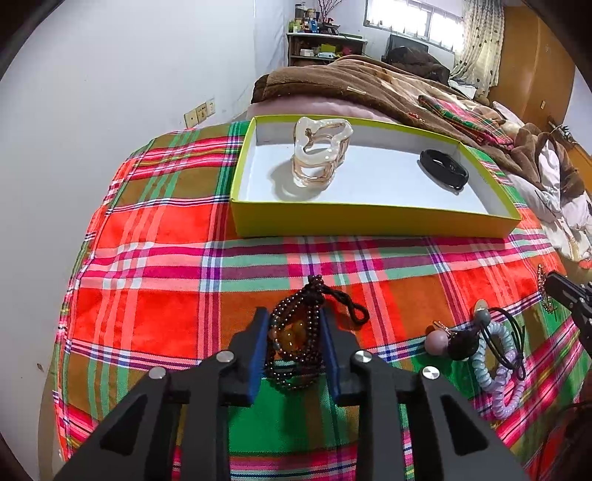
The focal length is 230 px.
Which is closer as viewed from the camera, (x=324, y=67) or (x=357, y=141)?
(x=357, y=141)

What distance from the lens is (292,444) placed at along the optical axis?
0.09m

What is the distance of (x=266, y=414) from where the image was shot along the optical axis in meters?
0.10

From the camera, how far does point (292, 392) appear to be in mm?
102

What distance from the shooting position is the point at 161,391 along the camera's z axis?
54mm

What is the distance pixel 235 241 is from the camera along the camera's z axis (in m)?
0.16

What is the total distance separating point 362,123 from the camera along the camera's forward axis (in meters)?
0.23

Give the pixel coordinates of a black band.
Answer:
(444,174)

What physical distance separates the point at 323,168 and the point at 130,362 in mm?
199

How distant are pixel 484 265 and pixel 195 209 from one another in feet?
0.83

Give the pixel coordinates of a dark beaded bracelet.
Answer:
[296, 344]

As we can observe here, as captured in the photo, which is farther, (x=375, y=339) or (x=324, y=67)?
(x=324, y=67)

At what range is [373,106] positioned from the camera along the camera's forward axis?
0.37 metres

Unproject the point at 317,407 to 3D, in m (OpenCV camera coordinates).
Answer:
(0.013, 0.078, 0.097)

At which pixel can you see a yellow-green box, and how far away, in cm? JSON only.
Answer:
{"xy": [370, 222], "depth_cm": 14.7}

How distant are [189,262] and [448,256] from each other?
196 millimetres

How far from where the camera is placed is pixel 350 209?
13.6 cm

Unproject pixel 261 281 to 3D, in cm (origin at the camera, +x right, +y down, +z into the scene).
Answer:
(-1.9, 1.6, 13.8)

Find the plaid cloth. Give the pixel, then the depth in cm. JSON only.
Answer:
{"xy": [148, 237], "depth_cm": 15.3}

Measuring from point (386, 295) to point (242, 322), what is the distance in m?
0.09

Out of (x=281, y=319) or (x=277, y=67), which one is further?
(x=277, y=67)
